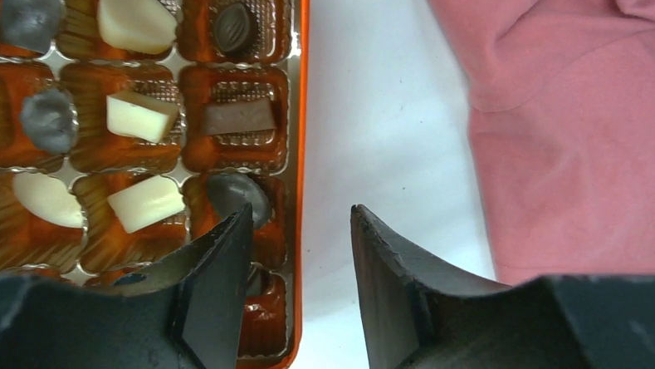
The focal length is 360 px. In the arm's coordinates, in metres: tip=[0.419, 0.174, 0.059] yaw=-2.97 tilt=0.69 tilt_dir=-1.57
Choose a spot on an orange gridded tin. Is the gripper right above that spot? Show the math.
Orange gridded tin: pixel (7, 242)
Spot straight below the gripper: (289, 181)
Error right in the picture: about -0.131 m
Error up in the picture: about -0.017 m
Picture right, in the arm's axes = (cos(yaw), sin(yaw)) = (cos(-2.97), sin(-2.97)) = (-0.985, -0.171)
Picture up, in the arm's axes = (-sin(yaw), cos(yaw)) = (0.171, -0.985)
Move = error right * picture right + error up * picture up = -0.131 * (-0.985, -0.171) + (-0.017) * (0.171, -0.985) = (0.126, 0.039) m
New position = tip + move = (0.419, 0.174) + (0.126, 0.039) = (0.545, 0.213) m
Length of the move = sqrt(0.126^2 + 0.039^2) = 0.132 m
Lined up (within 0.02 m)? 0.132 >= 0.02, so no
